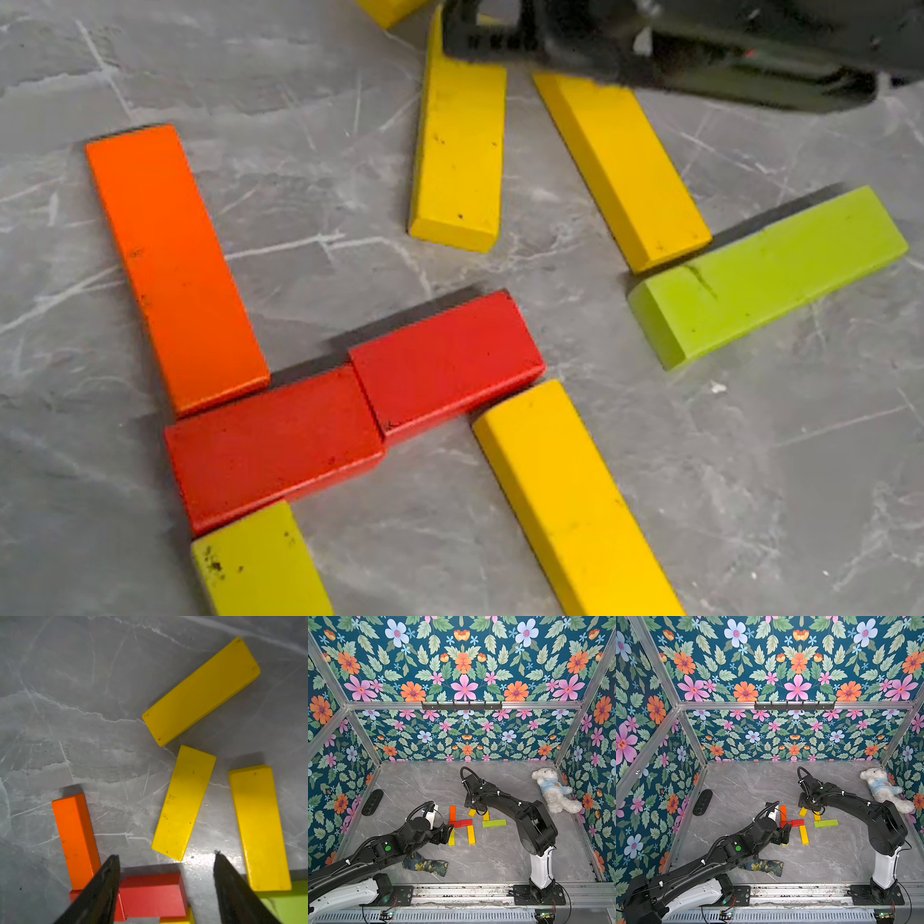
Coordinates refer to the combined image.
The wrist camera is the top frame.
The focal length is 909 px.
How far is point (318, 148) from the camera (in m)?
0.33
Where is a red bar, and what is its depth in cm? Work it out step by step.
Location: (275, 446)
Edge pixels: (176, 482), (370, 407)
Size in pixels = √((370 - 176)² + (482 - 407)²) = 208 px
Physical size ≈ 5.9 cm
Distance = focal length · physical size / size in pixels = 909 · 5.9 / 208 = 25.8 cm
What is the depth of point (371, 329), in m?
0.30
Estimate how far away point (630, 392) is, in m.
0.32
